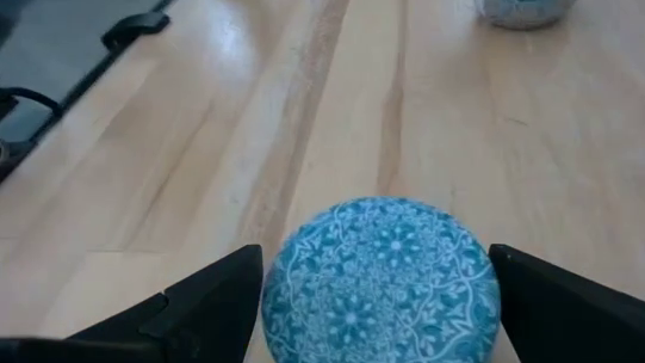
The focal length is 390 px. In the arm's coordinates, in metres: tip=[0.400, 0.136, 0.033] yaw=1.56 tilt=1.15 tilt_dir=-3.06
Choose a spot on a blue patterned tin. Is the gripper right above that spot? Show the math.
Blue patterned tin: at (382, 299)
Spot straight below the gripper: (372, 259)
Gap right in the picture: about 0.001 m
Gap up in the picture: about -0.015 m
Picture right, in the arm's axes = (cos(yaw), sin(yaw)) = (cos(1.56), sin(1.56)) = (0.011, 1.000)
Picture up, in the arm's axes = (-sin(yaw), cos(yaw)) = (-1.000, 0.011)
Move = gap right * picture right + gap up * picture up = 0.001 * (0.011, 1.000) + (-0.015) * (-1.000, 0.011) = (0.015, 0.001) m
New position = tip + move = (0.400, 0.136) + (0.015, 0.001) = (0.415, 0.137) m
Distance to move = sqrt(0.015^2 + 0.001^2) = 0.015 m
Lined up (within 0.02 m)? 0.015 < 0.02, so yes
